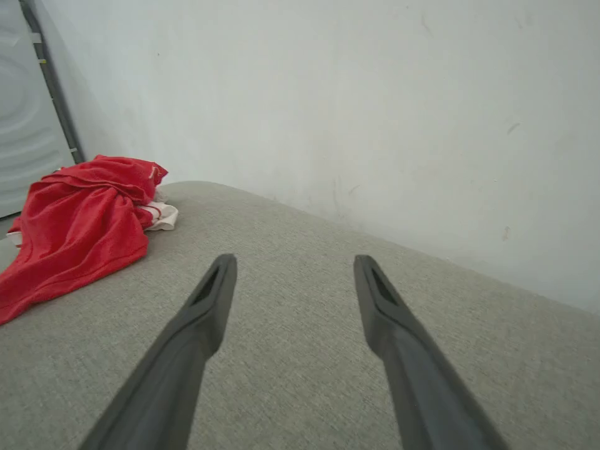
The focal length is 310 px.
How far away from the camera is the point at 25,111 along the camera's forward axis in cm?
121.7

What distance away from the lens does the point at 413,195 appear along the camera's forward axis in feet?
1.467

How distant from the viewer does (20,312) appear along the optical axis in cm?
24.3

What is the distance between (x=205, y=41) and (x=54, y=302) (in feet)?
1.814

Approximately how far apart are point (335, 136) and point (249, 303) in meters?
0.336

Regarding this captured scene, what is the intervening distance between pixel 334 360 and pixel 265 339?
4.9cm

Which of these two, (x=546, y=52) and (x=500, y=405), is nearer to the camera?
(x=500, y=405)

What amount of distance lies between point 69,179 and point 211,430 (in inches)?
12.56

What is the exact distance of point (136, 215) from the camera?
0.336 metres

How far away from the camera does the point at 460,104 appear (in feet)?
1.183

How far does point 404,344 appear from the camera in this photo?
0.073 m

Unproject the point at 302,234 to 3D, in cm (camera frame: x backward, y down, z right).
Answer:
(-36.2, 1.1, 0.2)

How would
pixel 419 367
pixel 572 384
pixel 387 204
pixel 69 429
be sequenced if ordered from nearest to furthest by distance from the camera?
pixel 419 367
pixel 69 429
pixel 572 384
pixel 387 204

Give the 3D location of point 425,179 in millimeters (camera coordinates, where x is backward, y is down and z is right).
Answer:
(-426, -63, 172)

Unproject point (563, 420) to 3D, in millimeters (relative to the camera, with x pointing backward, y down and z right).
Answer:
(-167, 110, 148)

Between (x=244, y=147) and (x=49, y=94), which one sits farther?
(x=49, y=94)

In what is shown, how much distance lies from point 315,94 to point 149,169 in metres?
0.274

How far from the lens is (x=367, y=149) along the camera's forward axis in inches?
18.34

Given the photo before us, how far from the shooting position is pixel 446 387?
6.2 cm

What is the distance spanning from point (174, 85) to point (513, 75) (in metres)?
0.693

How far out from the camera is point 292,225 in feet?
1.252

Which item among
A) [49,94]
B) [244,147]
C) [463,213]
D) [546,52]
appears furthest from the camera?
[49,94]
